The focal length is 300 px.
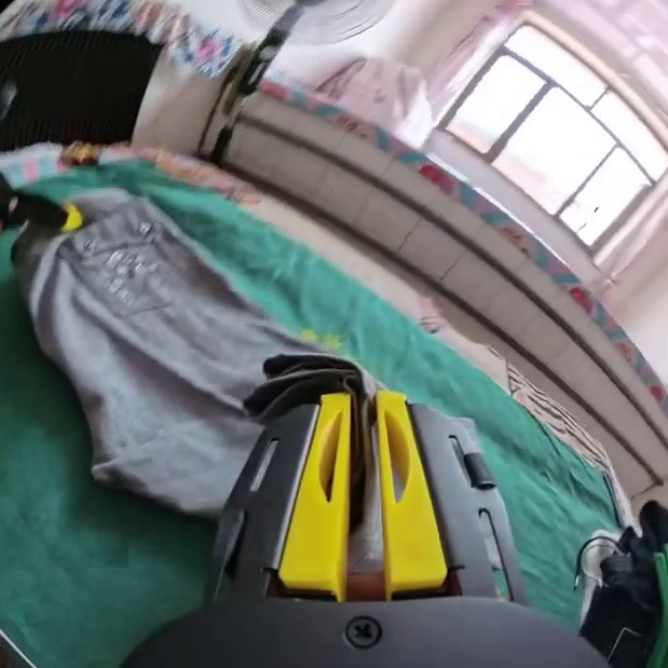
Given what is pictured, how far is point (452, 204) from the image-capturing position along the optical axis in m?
1.13

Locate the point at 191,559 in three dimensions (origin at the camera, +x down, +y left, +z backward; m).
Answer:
(0.161, 0.115, -0.175)

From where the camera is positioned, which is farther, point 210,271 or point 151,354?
point 210,271

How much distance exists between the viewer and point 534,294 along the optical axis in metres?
1.16

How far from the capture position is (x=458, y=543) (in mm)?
54

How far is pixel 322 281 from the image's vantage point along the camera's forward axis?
0.58 metres

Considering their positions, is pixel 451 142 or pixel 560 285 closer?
pixel 560 285

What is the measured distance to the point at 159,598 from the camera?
14.1cm

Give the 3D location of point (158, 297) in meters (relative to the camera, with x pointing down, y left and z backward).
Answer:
(-0.055, 0.221, -0.358)

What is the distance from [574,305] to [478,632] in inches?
59.39

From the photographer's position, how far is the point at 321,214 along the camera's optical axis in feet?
4.37

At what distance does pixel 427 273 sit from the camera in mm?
1294

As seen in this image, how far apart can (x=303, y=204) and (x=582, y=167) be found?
3.15 m

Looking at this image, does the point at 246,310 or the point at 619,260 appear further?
the point at 619,260

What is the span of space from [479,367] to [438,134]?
116.56 inches

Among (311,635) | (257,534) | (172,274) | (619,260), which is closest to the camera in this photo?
(311,635)

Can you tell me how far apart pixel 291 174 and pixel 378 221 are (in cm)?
43.5

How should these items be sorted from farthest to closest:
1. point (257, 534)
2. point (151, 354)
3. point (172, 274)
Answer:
point (172, 274) → point (151, 354) → point (257, 534)

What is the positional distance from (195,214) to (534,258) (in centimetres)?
121.1

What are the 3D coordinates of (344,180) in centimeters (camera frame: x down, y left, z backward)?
(-64.6, -3.2, -123.0)

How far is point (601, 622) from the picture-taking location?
0.576ft

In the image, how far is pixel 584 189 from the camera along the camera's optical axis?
2481 millimetres

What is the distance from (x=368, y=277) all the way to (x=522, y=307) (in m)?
0.88
